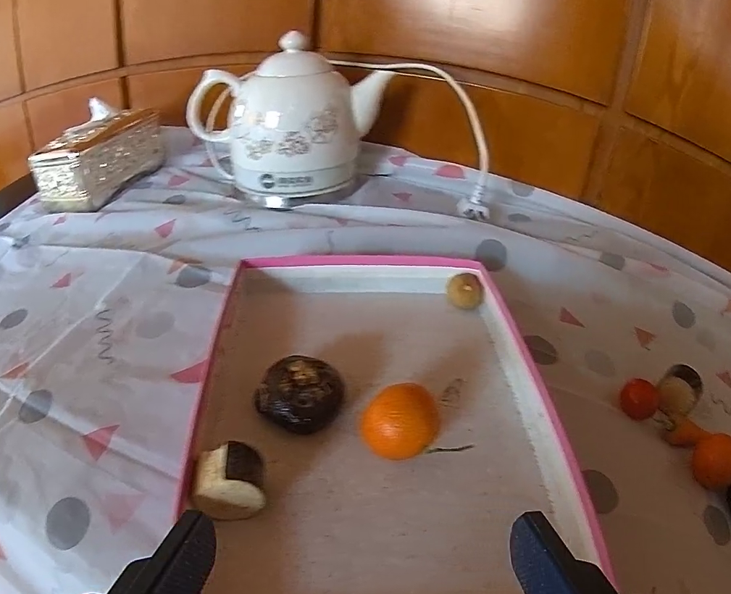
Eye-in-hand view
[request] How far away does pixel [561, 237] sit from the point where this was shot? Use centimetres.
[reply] around 47.0 cm
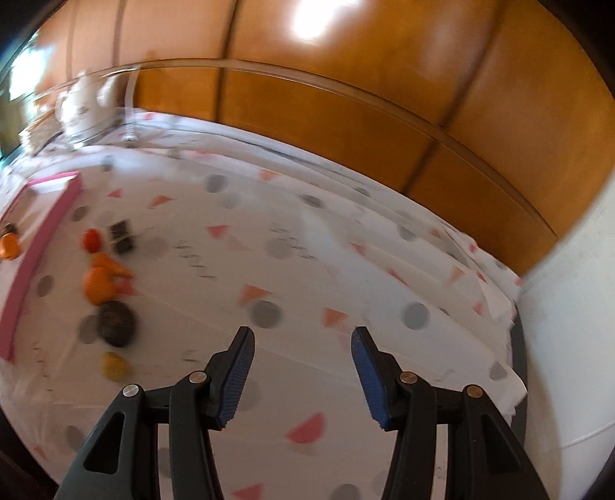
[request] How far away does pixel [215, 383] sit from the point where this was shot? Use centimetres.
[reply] around 7.2 cm
